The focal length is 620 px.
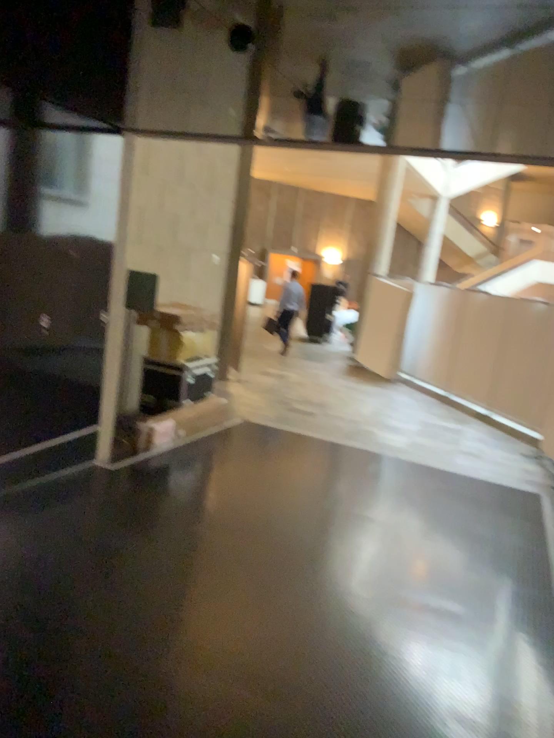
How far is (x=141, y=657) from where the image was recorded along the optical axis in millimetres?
2842

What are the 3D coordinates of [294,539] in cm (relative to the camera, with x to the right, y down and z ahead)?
(11, 123, 441)

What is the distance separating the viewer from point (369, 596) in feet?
12.3

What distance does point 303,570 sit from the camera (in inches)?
156

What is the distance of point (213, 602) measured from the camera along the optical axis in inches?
135

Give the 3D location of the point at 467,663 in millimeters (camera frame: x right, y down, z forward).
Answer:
(974, 1526, 3180)

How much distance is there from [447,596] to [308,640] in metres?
1.11

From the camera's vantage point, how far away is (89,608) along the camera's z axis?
318 cm

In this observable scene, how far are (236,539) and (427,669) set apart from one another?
160 centimetres

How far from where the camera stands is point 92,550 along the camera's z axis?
12.6 feet

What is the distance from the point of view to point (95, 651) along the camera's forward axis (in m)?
2.83

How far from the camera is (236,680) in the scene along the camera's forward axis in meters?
2.79

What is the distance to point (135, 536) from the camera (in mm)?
4094

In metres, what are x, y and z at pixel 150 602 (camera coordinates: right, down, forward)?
(-0.69, 1.26, 3.31)
